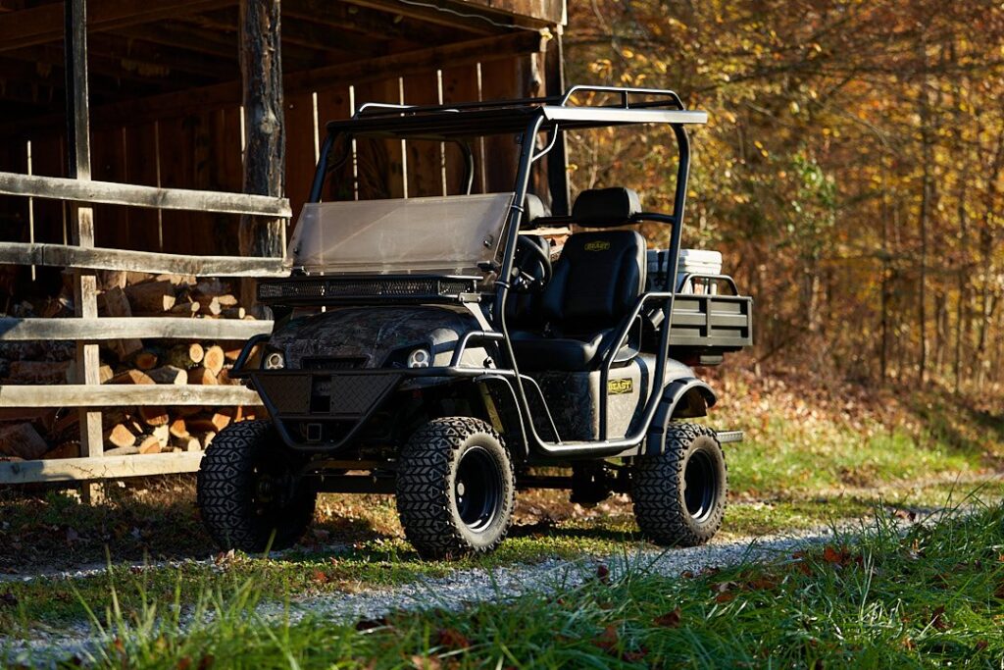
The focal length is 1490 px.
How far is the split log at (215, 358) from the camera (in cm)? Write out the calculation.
Opposite edges: (213, 345), (213, 375)
Real size ≈ 20.8 cm
Size in pixels = 375 - 345 = 30 px
Depth = focal length * real size / size in pixels = 1490 * 20.8 / 30 = 1033.1 cm
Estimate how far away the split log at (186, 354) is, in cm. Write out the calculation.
Opposite edges: (164, 356), (204, 356)
Real size ≈ 27.1 cm
Size in pixels = 204 - 164 = 40 px
Depth = focal length * real size / size in pixels = 1490 * 27.1 / 40 = 1009.5 cm
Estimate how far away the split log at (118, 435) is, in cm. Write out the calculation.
Opposite edges: (112, 426), (132, 446)
Real size ≈ 18.2 cm
Size in pixels = sqrt((132 - 112)^2 + (446 - 426)^2) = 28 px
Depth = focal length * real size / size in pixels = 1490 * 18.2 / 28 = 968.5 cm
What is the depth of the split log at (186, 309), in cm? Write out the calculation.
Opposite edges: (169, 310), (199, 310)
Real size ≈ 20.1 cm
Size in pixels = 199 - 169 = 30 px
Depth = focal length * real size / size in pixels = 1490 * 20.1 / 30 = 998.3 cm
